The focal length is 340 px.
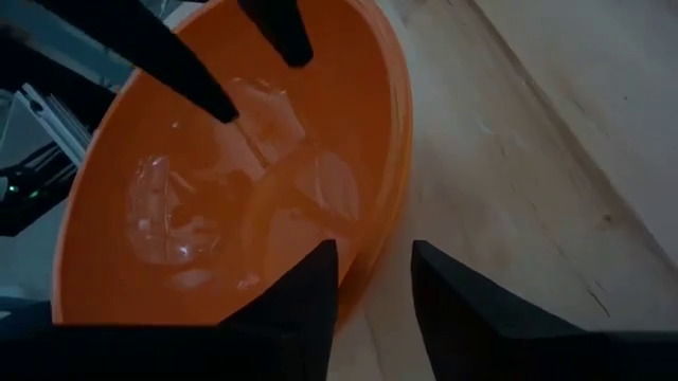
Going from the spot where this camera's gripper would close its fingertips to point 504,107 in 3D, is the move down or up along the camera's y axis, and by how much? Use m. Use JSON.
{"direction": "up", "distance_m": 0.065}

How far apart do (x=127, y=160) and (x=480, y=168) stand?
20.6 centimetres

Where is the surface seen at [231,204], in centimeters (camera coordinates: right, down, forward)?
(-7.2, 0.8, 22.6)

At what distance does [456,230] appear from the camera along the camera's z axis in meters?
0.182

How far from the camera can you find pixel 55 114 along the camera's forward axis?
28.6cm

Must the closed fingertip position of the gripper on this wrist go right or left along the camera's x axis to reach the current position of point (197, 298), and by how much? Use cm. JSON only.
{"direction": "left", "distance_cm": 9.4}

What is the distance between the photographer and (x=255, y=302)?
0.216 feet

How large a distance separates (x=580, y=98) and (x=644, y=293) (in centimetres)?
9.5

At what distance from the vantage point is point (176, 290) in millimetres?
200

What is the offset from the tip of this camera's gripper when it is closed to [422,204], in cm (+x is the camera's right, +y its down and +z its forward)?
(3.5, -1.1, 8.7)

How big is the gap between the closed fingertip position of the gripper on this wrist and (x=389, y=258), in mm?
89

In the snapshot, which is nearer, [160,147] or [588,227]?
[588,227]

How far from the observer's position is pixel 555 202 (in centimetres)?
16.4

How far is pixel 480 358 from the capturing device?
0.208 ft

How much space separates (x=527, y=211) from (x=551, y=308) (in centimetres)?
4.6

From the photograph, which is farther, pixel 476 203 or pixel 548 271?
pixel 476 203

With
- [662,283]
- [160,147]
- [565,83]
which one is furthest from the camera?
[160,147]

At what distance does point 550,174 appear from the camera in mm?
169

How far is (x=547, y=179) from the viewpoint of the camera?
0.553 ft

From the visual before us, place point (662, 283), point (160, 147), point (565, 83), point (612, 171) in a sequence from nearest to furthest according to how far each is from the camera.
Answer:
point (662, 283) < point (612, 171) < point (565, 83) < point (160, 147)

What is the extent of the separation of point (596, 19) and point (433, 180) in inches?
4.73

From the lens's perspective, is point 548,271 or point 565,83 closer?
point 548,271

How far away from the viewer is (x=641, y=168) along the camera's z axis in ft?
0.497

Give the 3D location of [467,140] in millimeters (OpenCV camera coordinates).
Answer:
(72, -29, 195)

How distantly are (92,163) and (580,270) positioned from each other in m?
0.257

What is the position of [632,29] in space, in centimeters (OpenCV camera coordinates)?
(14.7, -8.2, 17.2)

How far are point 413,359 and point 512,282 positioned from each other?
0.202ft
